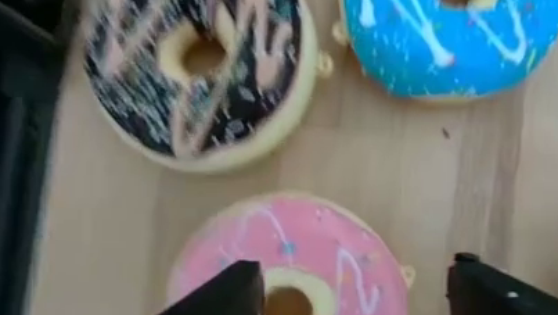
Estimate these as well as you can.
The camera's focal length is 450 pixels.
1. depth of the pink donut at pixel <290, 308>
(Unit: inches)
Its depth is about 5.9 inches.
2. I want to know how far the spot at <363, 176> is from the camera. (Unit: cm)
Somewhere near 17.0 centimeters.
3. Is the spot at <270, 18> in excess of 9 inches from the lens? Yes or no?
no
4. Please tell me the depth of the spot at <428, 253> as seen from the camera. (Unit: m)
Close to 0.163 meters.
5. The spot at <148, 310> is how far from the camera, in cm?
16.8 centimeters or so.
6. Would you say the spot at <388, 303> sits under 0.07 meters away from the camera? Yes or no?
no
